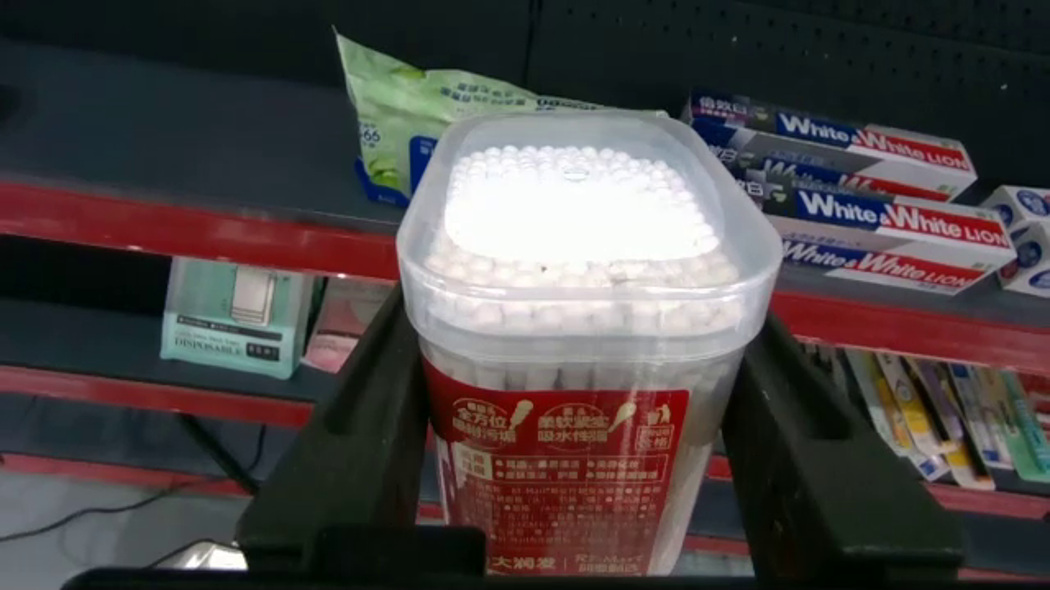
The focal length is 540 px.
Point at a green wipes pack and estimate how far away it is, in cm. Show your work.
Pixel: (238, 305)
Opposite edges: (167, 306), (304, 328)
Span in pixels = sqrt((304 - 167)**2 + (328 - 306)**2) = 139 px
Physical span ~ 18.2 cm
Distance from the camera = focal length * physical span / span in pixels = 540 * 18.2 / 139 = 70.7 cm
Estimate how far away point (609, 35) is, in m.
0.541
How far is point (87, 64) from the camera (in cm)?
44.1
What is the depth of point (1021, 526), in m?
1.030
